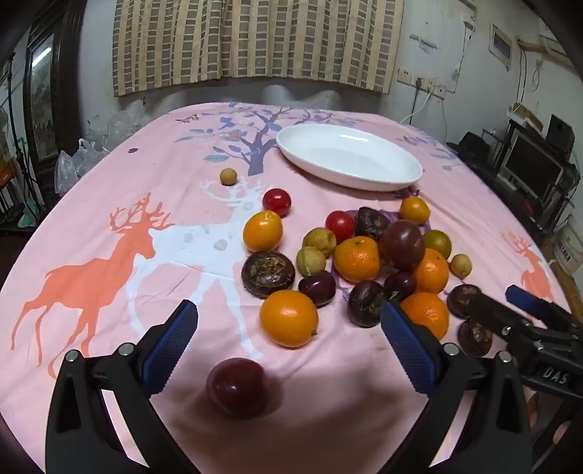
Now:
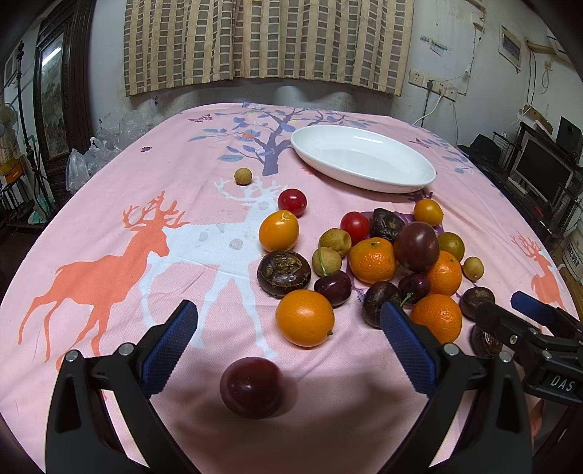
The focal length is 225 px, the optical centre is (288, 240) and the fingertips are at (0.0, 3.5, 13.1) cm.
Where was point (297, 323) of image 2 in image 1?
[280, 324]
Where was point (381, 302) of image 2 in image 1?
[367, 300]
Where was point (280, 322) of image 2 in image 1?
[264, 323]
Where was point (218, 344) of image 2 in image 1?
[203, 345]
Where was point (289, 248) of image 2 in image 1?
[272, 248]
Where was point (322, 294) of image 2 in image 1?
[306, 294]
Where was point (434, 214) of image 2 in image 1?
[420, 212]
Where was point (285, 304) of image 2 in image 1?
[268, 305]
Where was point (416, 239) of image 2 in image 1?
[401, 237]
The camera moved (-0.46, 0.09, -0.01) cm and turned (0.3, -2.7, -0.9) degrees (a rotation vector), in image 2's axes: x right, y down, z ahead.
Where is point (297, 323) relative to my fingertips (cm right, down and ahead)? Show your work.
Match in image 1: (280, 324)
Lens distortion: small
Corrected for the turn = (280, 324) rotated by (-0.3, 2.7, 0.9) degrees = (289, 325)
Disparity in x = 289 - 297 = -8 px, too small to triangulate
Estimated depth ~ 12.8 cm
Right of the camera ~ 0.5 cm
Down from the camera ~ 5.0 cm
Offset = (right, down, depth) - fingertips = (0.5, 5.0, 12.8) - (0.0, 3.5, 13.1) = (0.5, 1.5, -0.3) cm
Between the fingers? maybe
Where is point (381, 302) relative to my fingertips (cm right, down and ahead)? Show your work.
Match in image 1: (367, 300)
Lens distortion: small
Corrected for the turn = (367, 300) rotated by (-0.3, 2.7, 0.9) degrees = (378, 304)
Disparity in x = 378 - 381 = -3 px, too small to triangulate
Estimated depth ~ 14.4 cm
Right of the camera ~ 6.6 cm
Down from the camera ~ 4.4 cm
Offset = (right, down, depth) - fingertips = (6.6, 4.4, 14.4) - (0.0, 3.5, 13.1) = (6.6, 0.9, 1.3) cm
Between the fingers? no
